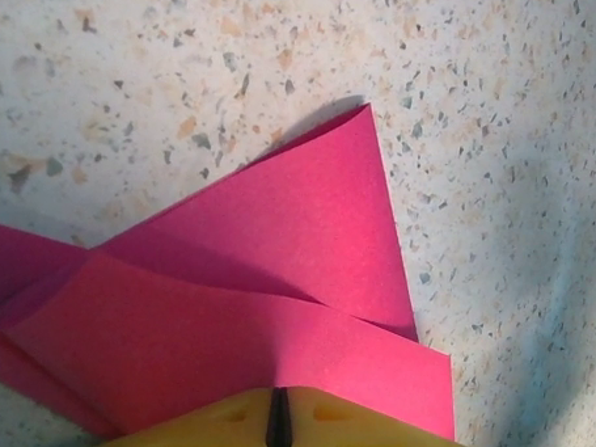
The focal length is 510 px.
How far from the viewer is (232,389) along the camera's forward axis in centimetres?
8.4

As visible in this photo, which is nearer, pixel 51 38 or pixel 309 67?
pixel 51 38

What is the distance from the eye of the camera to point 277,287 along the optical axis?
87mm

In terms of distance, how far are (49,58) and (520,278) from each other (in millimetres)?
145

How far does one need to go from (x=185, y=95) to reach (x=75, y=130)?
0.017 metres

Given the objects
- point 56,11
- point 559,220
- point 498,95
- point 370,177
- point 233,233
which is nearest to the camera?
point 56,11

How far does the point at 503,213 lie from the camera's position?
14.5 centimetres

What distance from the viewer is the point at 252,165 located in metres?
0.082

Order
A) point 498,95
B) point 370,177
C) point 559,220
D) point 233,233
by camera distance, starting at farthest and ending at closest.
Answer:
1. point 559,220
2. point 498,95
3. point 370,177
4. point 233,233

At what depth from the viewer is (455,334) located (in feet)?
0.453

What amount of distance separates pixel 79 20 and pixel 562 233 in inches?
6.58

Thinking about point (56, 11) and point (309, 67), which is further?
point (309, 67)

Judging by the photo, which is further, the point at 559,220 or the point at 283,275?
the point at 559,220

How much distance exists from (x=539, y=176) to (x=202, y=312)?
0.398ft

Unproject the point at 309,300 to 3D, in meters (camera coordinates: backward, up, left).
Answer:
(-0.094, -0.014, -0.002)

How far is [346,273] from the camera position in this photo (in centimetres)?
9.9

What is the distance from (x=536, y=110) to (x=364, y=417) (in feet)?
0.362

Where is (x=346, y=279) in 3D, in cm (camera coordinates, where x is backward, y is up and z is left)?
(-9.9, -1.1, -0.9)

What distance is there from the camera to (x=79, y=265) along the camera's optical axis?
6.5 cm

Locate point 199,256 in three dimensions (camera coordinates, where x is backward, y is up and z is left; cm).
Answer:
(-7.6, -0.5, 1.5)

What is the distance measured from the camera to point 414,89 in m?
0.109

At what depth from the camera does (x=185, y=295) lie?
7.4 centimetres

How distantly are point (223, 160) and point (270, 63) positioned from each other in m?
0.018
